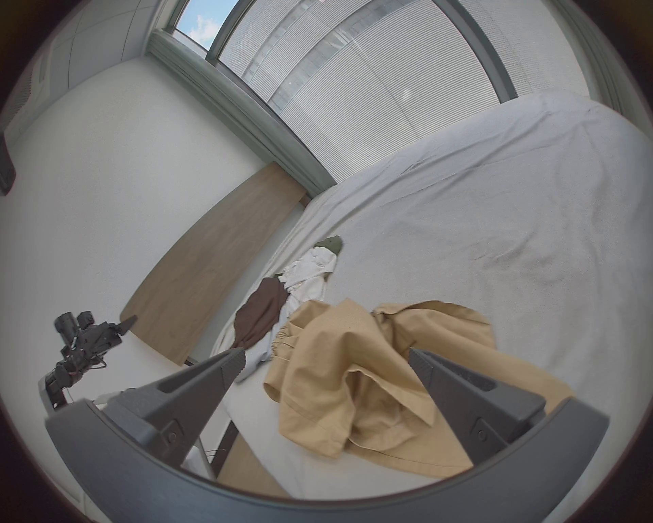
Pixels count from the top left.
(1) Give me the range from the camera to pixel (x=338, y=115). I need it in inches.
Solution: about 39.4 inches
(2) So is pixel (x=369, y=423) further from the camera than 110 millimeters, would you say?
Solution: yes
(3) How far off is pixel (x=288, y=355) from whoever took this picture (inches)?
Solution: about 10.0 inches
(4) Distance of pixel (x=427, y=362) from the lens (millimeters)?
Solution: about 73 millimeters
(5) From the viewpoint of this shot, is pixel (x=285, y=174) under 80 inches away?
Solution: yes
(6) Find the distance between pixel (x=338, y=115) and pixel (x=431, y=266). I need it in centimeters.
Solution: about 124.5 centimeters
